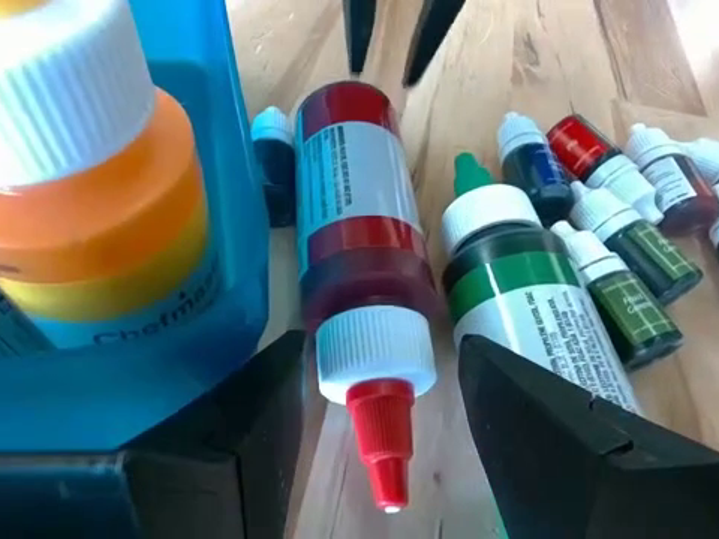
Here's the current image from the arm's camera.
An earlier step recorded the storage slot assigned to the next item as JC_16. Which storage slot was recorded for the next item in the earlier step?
Storage slot JC_16.
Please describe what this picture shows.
The picture shows a robotic gripper positioned around a bottle of dark red liquid with a red nozzle, with other bottles of coloured liquid lying nearby and a blue container holding an orange bottle on the left.
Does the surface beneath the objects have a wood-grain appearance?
Yes, the surface has a wood-grain appearance.
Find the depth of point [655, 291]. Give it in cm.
Close to 15 centimeters.
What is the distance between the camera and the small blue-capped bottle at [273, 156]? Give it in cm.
About 16 centimeters.
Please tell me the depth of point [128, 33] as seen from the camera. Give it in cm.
Depth: 7 centimeters.
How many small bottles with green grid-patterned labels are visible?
There are two small bottles with green grid-patterned labels.
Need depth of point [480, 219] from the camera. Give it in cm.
The camera is 14 centimeters from point [480, 219].
